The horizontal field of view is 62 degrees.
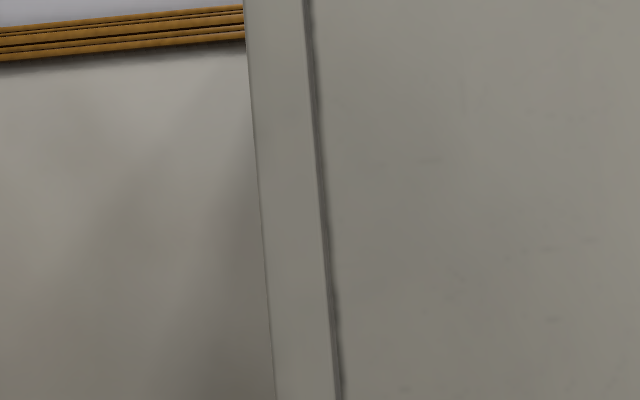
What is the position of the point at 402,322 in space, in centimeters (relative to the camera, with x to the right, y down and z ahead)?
(3.2, 4.7, 20.4)

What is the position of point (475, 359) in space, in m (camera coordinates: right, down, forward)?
(0.059, 0.061, 0.202)

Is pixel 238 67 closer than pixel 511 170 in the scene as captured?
No

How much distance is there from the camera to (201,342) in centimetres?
67.3

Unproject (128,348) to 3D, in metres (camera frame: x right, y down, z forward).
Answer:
(-0.245, 0.190, 0.676)

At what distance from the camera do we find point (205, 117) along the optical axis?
0.680 m

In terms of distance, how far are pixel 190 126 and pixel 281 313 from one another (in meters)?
0.518

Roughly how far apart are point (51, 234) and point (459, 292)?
2.051ft

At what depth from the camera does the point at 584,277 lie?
20.2 centimetres

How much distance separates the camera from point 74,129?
686 mm

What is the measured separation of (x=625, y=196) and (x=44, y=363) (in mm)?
703

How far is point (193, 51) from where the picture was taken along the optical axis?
68.3 cm

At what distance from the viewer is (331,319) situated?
0.229 metres

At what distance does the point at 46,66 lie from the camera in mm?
689

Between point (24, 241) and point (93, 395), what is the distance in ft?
0.712

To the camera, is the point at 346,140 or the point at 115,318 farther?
the point at 115,318

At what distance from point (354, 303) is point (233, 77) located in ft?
1.739

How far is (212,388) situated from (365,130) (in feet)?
1.829

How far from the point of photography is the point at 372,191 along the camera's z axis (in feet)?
0.673

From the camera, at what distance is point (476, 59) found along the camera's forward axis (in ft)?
0.673
